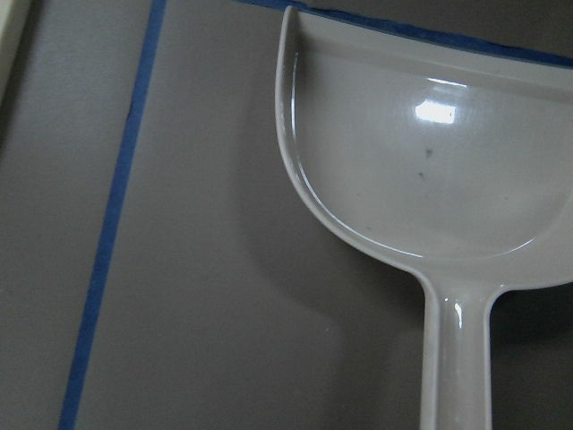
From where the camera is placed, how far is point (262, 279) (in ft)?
0.90

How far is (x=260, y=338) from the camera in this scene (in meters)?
0.27

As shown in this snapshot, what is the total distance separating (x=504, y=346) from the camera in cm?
27.4

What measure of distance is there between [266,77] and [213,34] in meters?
0.05

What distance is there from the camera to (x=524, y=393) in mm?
272

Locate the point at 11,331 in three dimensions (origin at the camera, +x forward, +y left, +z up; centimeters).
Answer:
(26.6, 17.7, -7.3)

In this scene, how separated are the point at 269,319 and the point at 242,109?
14.4 centimetres

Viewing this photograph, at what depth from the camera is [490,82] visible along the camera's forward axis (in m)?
0.29

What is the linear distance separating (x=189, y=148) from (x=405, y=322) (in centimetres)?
18.5

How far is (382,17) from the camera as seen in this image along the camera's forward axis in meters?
0.30

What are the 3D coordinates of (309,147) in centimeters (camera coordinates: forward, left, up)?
(28.1, -1.5, 4.7)

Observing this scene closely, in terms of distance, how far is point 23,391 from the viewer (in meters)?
0.26

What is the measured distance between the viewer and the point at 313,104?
0.28 m

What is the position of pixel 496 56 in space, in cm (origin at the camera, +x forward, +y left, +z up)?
(29.8, -15.0, 11.5)

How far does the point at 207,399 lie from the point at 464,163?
0.23 meters

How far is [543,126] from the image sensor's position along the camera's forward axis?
288 millimetres

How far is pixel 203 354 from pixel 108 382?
62 mm

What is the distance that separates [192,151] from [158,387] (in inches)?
6.11
